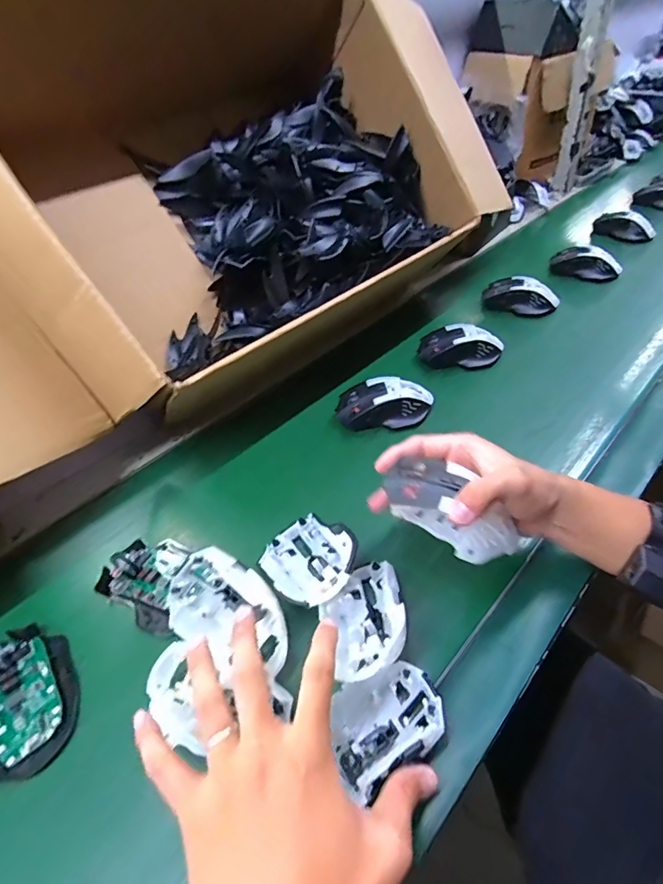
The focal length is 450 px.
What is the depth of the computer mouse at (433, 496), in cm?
34.4
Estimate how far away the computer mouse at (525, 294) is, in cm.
71.6
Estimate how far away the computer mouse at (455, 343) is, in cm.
63.3
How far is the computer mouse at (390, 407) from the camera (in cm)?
54.9
